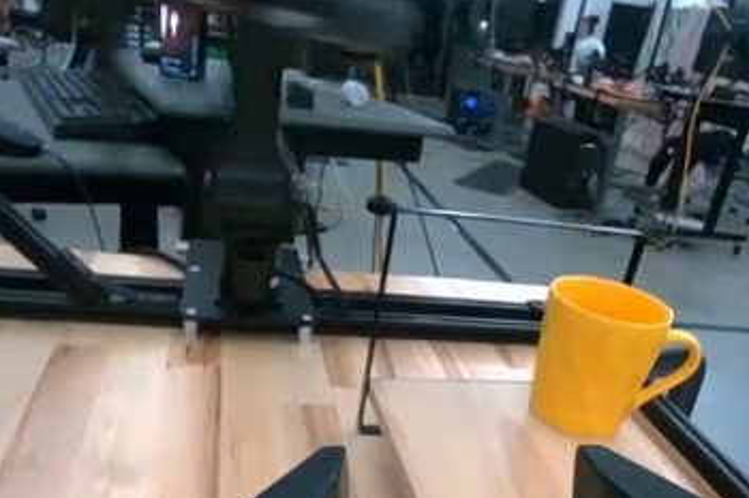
1. how far do the fingers have to go forward to get to the orange mug located at x=606, y=355
(Unit: metres) Number only.
0.345
2. The orange mug located at x=606, y=355: left or right of the hand?
right
